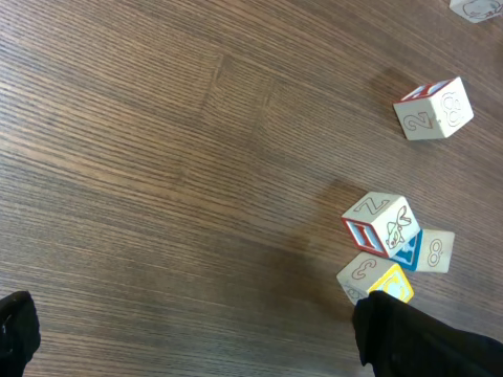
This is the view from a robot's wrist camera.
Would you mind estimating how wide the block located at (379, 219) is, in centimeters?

4.3 centimeters

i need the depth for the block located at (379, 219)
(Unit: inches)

8.3 inches

